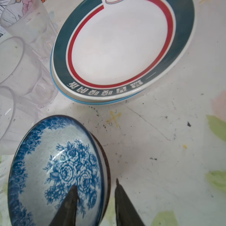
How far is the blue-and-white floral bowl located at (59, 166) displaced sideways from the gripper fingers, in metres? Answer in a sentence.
It's 0.045 m left.

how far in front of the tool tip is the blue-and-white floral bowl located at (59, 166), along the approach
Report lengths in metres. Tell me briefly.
0.058 m more.

